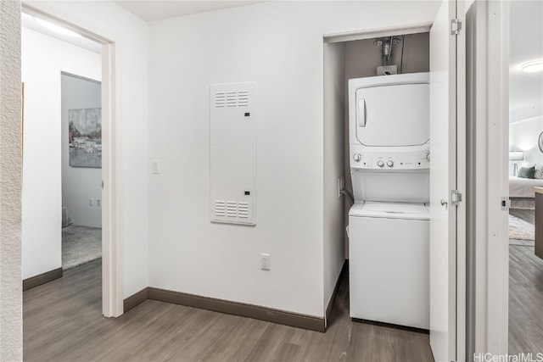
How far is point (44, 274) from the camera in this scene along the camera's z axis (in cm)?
315

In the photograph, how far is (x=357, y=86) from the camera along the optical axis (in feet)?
8.66

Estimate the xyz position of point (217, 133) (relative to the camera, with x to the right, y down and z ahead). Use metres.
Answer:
(-0.43, -0.38, 2.58)

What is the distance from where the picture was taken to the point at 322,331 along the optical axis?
229 cm

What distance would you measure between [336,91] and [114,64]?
182cm

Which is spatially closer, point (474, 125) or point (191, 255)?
point (474, 125)

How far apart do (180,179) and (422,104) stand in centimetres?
201

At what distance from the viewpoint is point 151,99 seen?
110 inches

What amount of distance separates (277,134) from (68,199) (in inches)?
184

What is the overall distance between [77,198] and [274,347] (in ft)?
15.4

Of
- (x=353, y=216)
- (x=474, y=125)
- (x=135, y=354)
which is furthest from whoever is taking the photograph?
(x=353, y=216)

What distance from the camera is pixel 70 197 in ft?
17.9

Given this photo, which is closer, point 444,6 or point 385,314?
point 444,6

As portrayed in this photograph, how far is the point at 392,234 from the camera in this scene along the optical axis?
2307mm

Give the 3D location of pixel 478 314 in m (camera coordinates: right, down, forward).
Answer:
(1.05, 0.68, 1.66)

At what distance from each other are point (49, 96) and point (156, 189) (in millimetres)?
1553

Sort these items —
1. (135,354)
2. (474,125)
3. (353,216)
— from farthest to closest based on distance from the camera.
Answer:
(353,216) > (135,354) > (474,125)

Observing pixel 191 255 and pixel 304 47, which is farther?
pixel 191 255

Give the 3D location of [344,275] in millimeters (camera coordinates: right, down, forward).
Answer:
(759, 983, 3375)

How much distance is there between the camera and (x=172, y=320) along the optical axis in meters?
2.49

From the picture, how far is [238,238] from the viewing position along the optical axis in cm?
257

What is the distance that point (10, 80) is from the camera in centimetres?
51

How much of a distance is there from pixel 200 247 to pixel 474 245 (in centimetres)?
193
